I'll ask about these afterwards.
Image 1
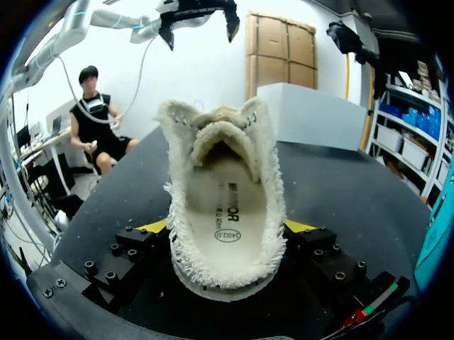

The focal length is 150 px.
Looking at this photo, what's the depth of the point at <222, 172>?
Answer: 0.153 m.
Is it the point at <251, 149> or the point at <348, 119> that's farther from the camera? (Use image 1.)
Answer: The point at <348, 119>.
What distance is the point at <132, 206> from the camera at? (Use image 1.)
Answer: 0.140 m.
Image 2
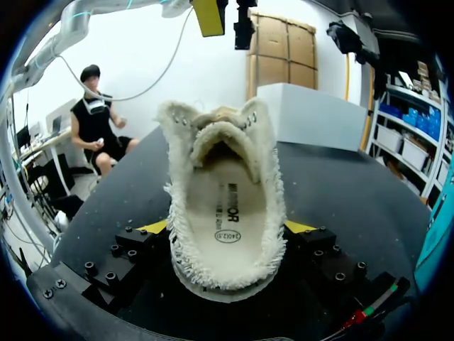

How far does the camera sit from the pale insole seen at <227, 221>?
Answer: 0.103 m.
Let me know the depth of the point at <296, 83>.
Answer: 1.245 m.
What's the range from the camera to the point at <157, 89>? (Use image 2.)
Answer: 1.295 m.
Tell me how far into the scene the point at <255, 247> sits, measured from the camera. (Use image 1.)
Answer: 0.081 m.
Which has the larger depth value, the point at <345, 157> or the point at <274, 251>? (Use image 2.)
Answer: The point at <345, 157>.
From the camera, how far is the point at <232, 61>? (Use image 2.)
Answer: 1.229 m.
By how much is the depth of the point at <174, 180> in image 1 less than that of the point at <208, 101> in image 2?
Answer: 1.324 m.
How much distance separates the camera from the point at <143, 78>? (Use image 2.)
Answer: 1.209 m.
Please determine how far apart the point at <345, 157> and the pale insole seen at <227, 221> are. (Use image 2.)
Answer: 0.358 m.
